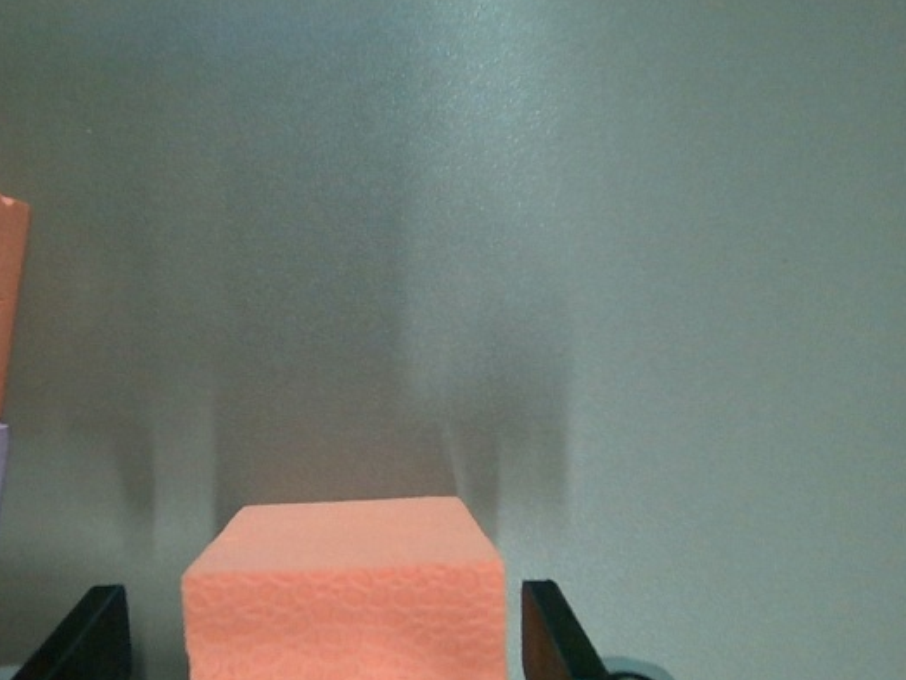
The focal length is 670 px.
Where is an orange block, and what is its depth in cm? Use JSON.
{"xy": [344, 622], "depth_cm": 12.4}
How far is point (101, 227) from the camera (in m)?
0.18
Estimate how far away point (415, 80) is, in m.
0.18
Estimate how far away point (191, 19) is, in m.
0.18
